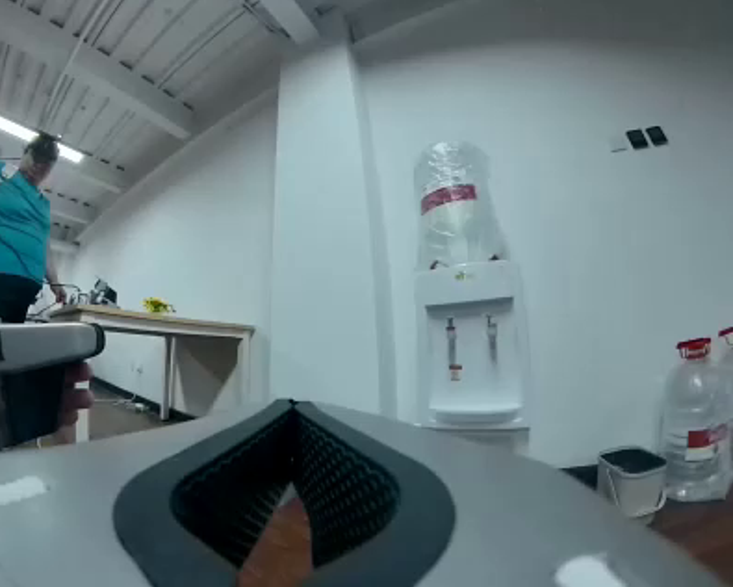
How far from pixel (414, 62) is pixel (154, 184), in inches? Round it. About 118 inches, straight-line.
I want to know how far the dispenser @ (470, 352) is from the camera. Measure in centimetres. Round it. The camera is 80 centimetres from the dispenser @ (470, 352).
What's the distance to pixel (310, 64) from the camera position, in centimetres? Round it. The camera is 149 centimetres from pixel (310, 64).
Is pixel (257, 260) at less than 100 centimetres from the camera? no
